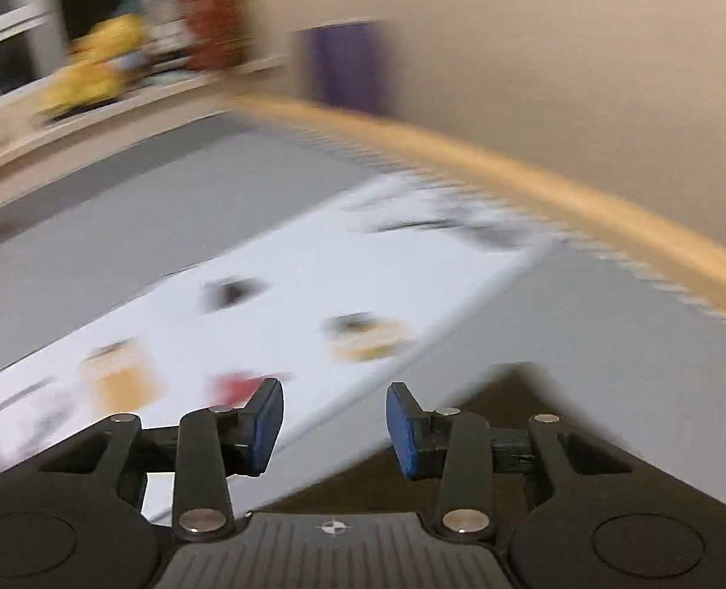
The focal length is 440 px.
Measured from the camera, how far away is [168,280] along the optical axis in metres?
0.534

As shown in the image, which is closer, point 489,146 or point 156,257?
point 156,257

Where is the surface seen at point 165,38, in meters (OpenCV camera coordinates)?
(-0.634, -0.841, 1.185)

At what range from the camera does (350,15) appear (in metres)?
1.199

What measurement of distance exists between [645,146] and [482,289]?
635mm

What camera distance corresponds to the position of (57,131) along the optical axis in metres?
0.968

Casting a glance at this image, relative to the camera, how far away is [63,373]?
409 millimetres

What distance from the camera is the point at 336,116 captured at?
2.915 ft

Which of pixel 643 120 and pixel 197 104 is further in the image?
pixel 197 104

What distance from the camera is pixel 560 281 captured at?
46.5cm

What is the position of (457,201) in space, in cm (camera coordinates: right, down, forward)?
(13.6, -13.3, 62.4)

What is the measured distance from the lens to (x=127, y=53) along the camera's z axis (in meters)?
1.117

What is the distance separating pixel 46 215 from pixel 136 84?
63.7 centimetres

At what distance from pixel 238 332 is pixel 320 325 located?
0.282 feet

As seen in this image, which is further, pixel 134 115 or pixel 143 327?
pixel 134 115

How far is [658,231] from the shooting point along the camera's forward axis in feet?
1.513

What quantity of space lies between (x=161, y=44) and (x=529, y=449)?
1.561 m

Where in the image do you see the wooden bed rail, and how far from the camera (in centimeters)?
[607, 219], 50.4 centimeters
